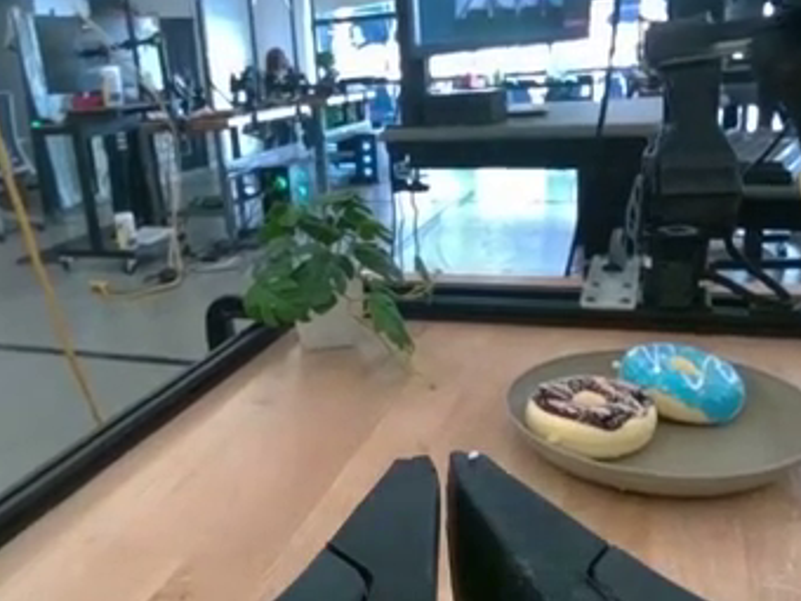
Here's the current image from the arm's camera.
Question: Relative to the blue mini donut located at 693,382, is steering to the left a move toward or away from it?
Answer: Away from.

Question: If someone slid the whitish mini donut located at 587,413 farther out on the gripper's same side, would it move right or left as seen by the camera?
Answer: Right.

